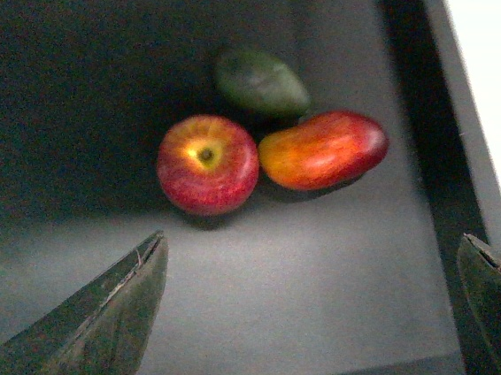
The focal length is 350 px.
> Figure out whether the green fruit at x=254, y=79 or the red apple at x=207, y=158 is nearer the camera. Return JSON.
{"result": "red apple"}
